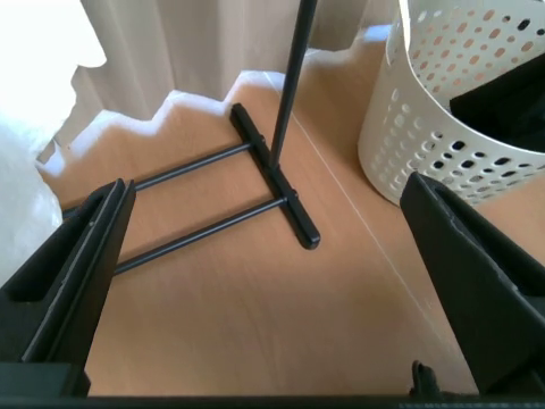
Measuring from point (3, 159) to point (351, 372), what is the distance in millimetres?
671

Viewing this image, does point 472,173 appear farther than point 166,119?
No

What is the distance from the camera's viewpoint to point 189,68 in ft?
2.89

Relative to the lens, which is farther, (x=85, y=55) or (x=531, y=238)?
(x=531, y=238)

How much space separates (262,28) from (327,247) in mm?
546

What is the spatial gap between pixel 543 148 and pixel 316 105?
1.814 ft

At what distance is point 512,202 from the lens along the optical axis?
93.3 cm

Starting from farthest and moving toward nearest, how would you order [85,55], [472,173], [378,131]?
1. [378,131]
2. [472,173]
3. [85,55]

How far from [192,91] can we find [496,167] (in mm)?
700

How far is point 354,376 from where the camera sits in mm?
718

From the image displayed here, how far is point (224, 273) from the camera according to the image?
780mm

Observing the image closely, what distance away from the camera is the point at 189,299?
0.75m

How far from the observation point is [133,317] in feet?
2.36

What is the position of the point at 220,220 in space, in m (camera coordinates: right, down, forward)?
(-0.113, 0.035, 0.803)

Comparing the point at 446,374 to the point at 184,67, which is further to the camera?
the point at 184,67

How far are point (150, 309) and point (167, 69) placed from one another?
558mm

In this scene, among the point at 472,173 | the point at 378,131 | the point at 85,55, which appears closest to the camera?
the point at 85,55

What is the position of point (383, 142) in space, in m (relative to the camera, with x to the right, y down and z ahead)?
(0.223, -0.126, 0.773)

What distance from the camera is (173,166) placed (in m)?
0.88

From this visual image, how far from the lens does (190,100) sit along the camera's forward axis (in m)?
0.98

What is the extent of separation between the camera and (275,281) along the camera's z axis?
78.4cm

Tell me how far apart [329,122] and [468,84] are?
0.33 meters

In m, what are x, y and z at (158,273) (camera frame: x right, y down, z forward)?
(-0.240, 0.144, 0.764)
